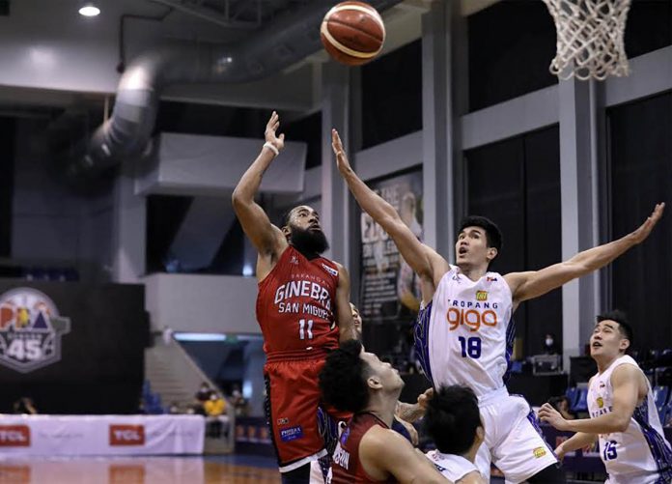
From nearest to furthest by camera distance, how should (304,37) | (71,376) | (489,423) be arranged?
(489,423) → (304,37) → (71,376)

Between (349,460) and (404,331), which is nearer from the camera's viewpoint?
(349,460)

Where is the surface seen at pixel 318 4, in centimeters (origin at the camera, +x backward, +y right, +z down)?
(-2123, -33, -438)

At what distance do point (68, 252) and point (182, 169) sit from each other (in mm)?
7518

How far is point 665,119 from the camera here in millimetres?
18188

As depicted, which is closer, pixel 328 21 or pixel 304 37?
pixel 328 21

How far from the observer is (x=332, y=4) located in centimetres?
2064

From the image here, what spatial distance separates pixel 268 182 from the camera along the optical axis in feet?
93.4

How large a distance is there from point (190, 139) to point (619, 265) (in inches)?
489

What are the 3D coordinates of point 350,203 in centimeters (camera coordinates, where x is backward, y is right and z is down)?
(-2641, 34, -89)

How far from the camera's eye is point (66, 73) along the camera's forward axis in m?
25.2

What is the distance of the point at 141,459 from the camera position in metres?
21.5

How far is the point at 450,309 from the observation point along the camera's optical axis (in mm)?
6492

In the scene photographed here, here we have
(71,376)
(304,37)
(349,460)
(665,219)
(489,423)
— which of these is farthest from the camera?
(71,376)

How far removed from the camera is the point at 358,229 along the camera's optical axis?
2630 centimetres

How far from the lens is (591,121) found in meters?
19.3

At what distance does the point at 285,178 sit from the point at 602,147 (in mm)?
10878

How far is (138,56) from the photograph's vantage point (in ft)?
80.7

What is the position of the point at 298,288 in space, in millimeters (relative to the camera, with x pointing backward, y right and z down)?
(-6504, -210, 262)

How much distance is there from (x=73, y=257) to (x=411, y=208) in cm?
1332

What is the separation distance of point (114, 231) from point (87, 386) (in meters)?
4.70

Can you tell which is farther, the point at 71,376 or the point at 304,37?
the point at 71,376

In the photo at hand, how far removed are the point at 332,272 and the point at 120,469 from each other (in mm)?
12680
